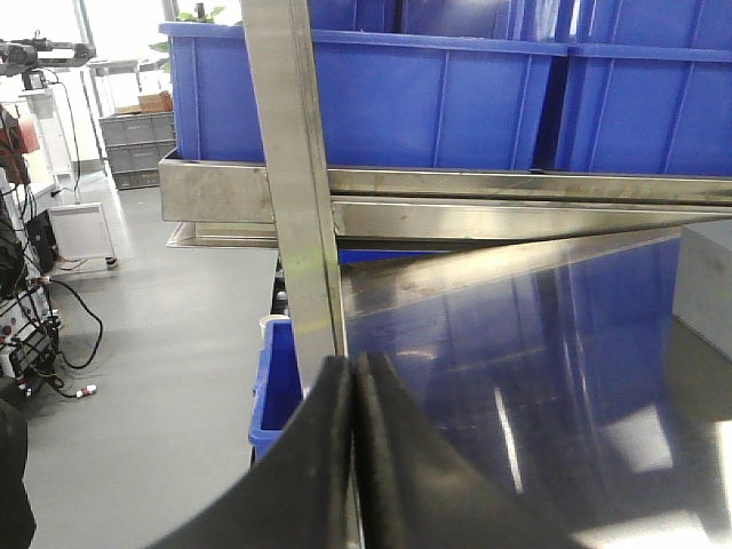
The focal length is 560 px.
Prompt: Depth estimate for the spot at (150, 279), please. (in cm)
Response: Approx. 273cm.

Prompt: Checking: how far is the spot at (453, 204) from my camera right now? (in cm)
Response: Approx. 66cm.

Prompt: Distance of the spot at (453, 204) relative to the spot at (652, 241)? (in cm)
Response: Approx. 22cm.

